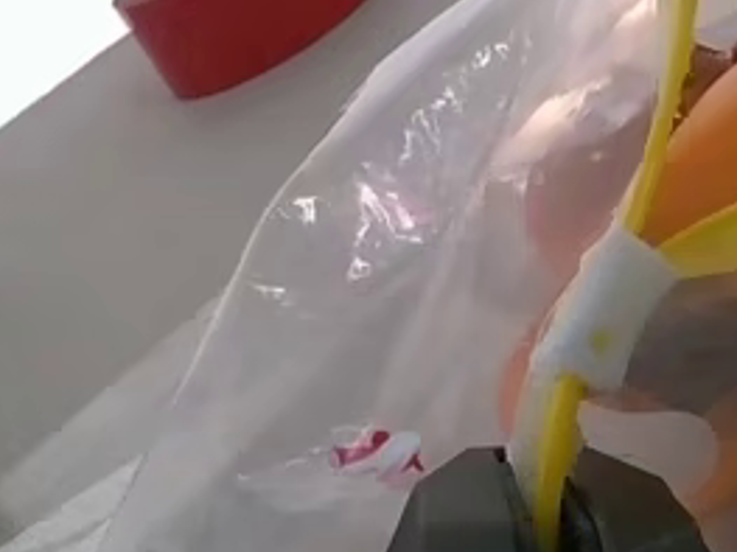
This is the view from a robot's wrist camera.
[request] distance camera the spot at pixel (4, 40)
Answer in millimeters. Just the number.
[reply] 891
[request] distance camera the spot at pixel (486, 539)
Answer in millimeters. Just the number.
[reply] 75
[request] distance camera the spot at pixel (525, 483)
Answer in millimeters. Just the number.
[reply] 85
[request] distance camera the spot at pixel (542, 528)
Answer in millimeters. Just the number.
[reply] 82
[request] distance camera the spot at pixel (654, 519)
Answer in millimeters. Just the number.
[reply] 76
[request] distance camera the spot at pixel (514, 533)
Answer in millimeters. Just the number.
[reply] 76
